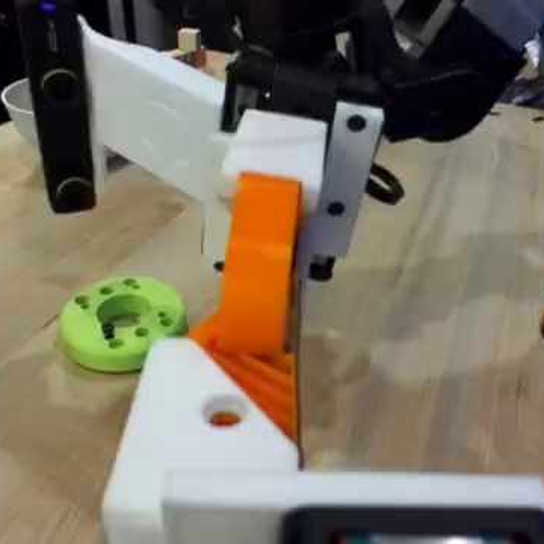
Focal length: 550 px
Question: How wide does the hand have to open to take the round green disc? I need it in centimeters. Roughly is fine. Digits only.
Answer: 9

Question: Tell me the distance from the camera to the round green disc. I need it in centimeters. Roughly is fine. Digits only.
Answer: 41

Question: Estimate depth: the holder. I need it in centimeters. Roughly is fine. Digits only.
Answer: 38

